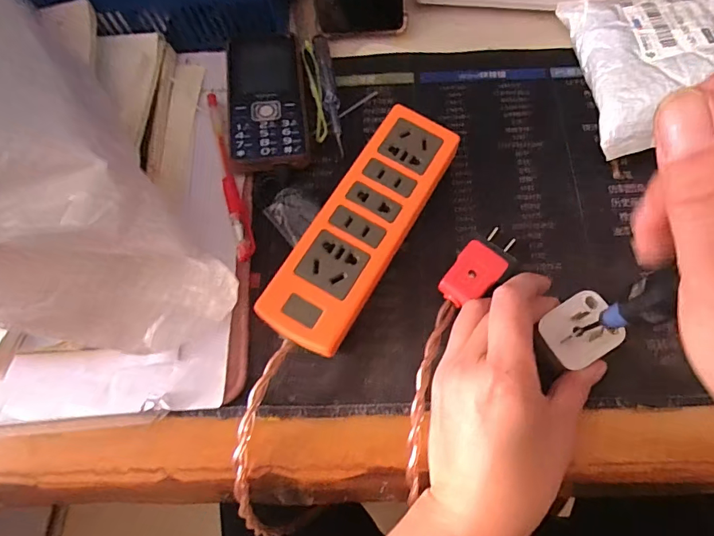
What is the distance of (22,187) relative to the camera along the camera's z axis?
0.252 m

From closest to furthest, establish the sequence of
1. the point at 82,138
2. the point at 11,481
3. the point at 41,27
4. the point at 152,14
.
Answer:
the point at 82,138, the point at 11,481, the point at 41,27, the point at 152,14

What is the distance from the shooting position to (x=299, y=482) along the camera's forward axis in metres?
0.269

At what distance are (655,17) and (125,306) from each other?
41.6 centimetres

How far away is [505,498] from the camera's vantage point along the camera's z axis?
0.200 metres

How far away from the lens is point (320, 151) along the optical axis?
0.346m

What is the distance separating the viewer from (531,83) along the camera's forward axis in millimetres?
350

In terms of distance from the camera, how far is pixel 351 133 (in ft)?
1.154

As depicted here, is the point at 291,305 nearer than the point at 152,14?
Yes

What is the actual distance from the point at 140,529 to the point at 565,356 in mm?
1140

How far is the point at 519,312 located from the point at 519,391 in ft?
0.130

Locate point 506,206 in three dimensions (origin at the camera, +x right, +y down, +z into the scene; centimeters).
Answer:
(10.9, -4.5, 30.8)

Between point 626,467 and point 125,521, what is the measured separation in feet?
3.691

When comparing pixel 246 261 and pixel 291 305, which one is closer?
pixel 291 305

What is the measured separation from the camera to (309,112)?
355 mm

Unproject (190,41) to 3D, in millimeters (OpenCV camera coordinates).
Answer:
(-142, -195, 393)

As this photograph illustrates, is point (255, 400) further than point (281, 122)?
No

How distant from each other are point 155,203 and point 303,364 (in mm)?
136

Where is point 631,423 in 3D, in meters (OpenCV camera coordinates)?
(0.165, 0.093, 0.248)

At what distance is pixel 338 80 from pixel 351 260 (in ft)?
0.574

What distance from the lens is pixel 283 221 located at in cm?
31.8

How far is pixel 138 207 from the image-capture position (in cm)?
27.3

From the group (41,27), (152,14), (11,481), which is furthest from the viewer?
(152,14)
